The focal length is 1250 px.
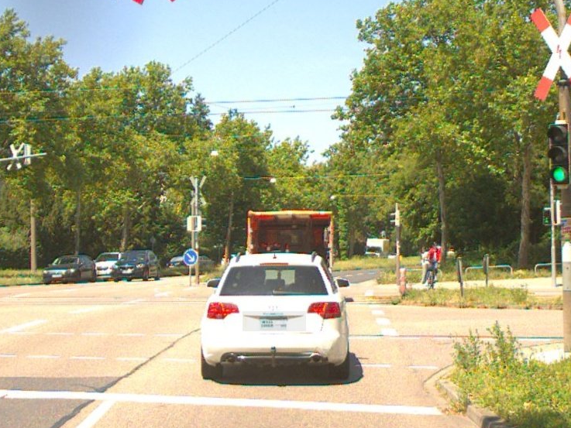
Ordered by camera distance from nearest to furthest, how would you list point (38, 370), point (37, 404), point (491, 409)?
point (491, 409)
point (37, 404)
point (38, 370)

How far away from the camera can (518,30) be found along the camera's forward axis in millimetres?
52850

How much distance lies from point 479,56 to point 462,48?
94.3 inches

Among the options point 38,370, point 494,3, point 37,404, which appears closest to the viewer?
point 37,404

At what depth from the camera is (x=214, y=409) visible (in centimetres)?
1188

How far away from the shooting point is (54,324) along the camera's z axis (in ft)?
78.6

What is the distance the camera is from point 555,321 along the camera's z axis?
22558mm

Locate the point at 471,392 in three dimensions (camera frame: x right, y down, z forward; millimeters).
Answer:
(1776, 1632, 11933)

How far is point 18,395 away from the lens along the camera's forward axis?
13.1m

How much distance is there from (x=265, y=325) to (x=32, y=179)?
6366cm

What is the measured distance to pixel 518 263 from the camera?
5751 cm

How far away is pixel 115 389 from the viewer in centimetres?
1370

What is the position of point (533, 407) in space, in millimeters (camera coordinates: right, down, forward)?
(2134, 1588, 10751)

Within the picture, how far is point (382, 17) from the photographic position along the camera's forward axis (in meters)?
63.1

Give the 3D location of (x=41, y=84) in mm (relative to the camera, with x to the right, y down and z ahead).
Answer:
(-13733, -6926, 70349)

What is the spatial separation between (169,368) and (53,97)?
189 feet

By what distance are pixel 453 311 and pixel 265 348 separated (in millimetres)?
12965

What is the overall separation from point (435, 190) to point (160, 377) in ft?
187

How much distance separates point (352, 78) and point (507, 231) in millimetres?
12319

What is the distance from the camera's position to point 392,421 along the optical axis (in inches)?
437

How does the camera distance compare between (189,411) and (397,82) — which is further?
(397,82)

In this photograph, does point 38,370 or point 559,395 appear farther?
point 38,370

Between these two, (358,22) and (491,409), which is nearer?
(491,409)
